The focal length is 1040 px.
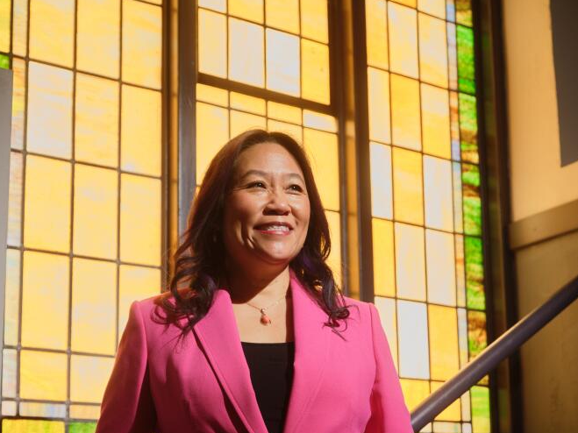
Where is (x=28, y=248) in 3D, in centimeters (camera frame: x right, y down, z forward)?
(-112, 14, 445)

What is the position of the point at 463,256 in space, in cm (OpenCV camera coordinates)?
(99, 23, 593)

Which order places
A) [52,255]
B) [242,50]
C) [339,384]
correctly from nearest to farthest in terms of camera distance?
[339,384] < [52,255] < [242,50]

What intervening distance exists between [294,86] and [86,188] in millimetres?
1412

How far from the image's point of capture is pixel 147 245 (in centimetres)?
482

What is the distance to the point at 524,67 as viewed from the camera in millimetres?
5979

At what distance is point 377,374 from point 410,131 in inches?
149

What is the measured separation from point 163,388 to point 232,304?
0.84 feet

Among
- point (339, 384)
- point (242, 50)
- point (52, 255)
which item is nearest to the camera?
point (339, 384)

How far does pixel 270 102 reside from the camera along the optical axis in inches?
214

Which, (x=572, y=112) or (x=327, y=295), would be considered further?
(x=572, y=112)

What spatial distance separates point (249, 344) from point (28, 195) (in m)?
2.62

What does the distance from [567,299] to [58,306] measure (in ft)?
7.00

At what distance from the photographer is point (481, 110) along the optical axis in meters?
6.18

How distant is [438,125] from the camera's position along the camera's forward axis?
599 centimetres

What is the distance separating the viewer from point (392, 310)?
5562 mm

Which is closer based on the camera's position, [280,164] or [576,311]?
[280,164]

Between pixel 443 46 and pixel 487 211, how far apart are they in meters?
1.00

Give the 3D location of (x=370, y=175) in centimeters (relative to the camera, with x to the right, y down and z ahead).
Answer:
(44, -22, 558)

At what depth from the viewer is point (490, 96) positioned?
6145 mm

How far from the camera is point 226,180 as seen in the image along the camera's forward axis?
225 cm

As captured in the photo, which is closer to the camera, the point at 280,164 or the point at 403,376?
the point at 280,164

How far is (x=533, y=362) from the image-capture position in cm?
570
